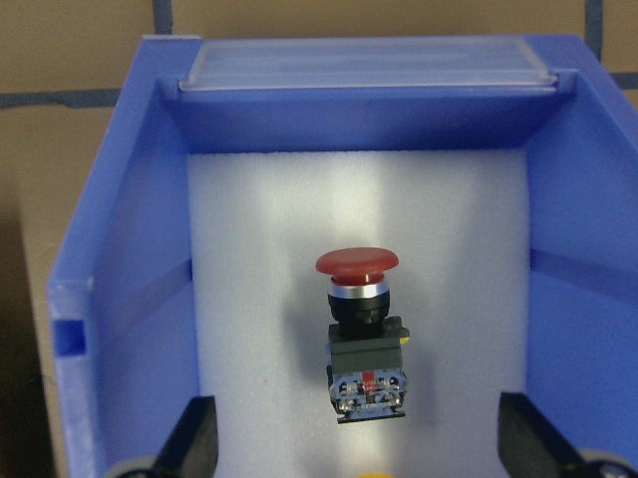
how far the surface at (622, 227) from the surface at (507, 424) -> Approx. 91 millimetres
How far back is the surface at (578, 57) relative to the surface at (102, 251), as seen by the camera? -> Approx. 67 millimetres
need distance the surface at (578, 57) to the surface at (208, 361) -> Approx. 228 millimetres
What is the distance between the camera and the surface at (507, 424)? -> Approx. 138 millimetres
